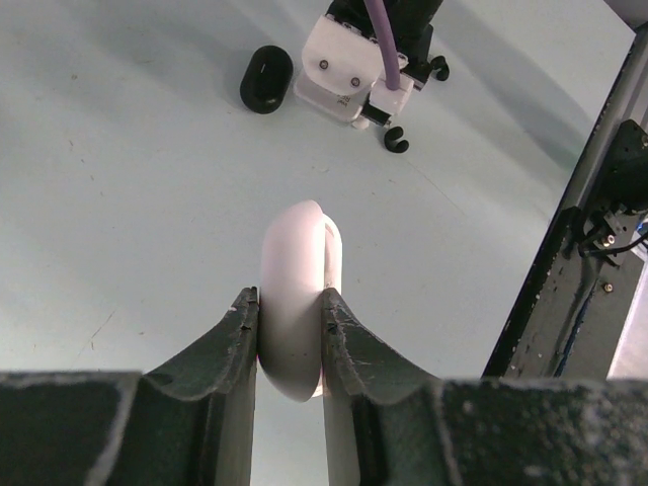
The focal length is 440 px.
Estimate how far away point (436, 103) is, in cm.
47.0
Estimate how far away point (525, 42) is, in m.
0.537
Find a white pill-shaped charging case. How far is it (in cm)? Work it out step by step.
Location: (302, 247)
Edges: (297, 400), (302, 203)
Span in the image = sqrt((302 - 297)^2 + (400 - 203)^2) = 197 px
True span ≈ 6.3 cm
Depth = focal length * true span / span in the image = 440 * 6.3 / 197 = 14.1 cm
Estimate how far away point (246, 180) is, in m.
0.382
